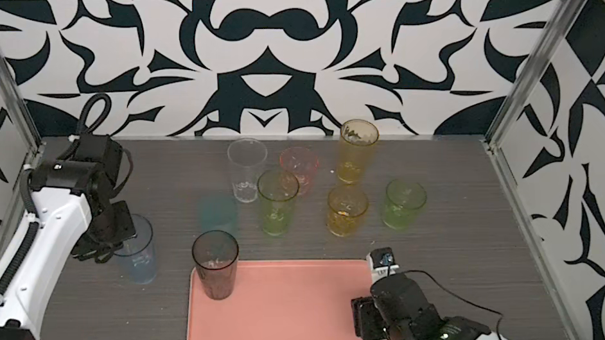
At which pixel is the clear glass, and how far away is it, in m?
(246, 166), 1.045 m
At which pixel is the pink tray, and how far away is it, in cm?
(285, 329), 93.6 cm
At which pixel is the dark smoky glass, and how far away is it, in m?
(216, 254), 0.876 m
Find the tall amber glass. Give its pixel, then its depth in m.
(358, 140), 1.136 m
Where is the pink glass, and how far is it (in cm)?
(303, 170), 116.0 cm
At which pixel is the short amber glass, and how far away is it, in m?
(343, 201), 1.012 m
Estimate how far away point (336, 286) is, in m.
0.98
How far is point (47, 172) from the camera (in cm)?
58.9
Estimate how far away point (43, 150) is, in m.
1.24
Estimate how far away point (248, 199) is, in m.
1.10
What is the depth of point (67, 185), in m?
0.57
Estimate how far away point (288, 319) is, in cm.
94.3
